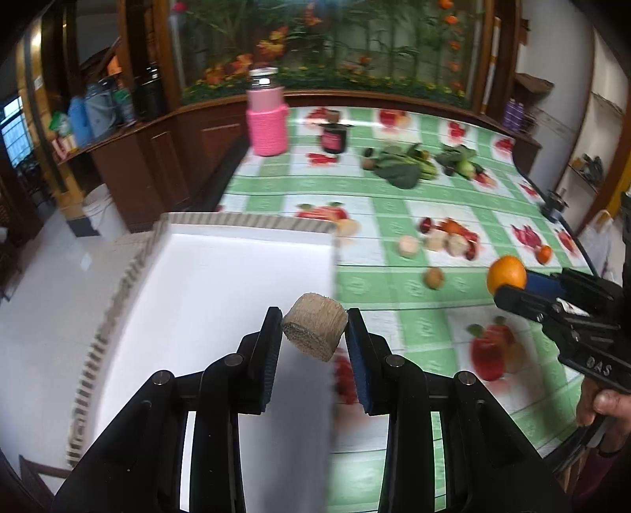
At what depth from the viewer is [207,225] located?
0.949 feet

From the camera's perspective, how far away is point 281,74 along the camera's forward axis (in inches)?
40.48

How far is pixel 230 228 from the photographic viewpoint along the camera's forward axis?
0.951 ft

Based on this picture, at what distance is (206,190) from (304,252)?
23.4cm

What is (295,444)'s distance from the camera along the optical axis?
153 mm

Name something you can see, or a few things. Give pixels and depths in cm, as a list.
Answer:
- white tray (221, 284): 25.3 cm
- tan cut chunk (314, 332): 10.0 cm

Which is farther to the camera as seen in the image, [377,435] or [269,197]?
[269,197]

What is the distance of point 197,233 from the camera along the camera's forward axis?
0.30 meters

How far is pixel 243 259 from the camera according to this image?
0.28 metres

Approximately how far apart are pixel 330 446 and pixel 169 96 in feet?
5.02

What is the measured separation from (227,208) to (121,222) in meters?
1.63

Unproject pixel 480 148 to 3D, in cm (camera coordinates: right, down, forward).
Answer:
(50.2, -32.8, 54.8)

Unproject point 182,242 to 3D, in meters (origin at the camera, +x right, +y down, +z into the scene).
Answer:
(-0.172, -0.020, 0.288)

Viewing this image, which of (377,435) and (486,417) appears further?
(377,435)

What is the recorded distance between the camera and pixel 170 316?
220 mm

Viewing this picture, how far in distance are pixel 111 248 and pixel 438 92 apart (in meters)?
2.43

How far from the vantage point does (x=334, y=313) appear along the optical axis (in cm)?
10.6

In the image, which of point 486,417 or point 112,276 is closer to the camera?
point 486,417
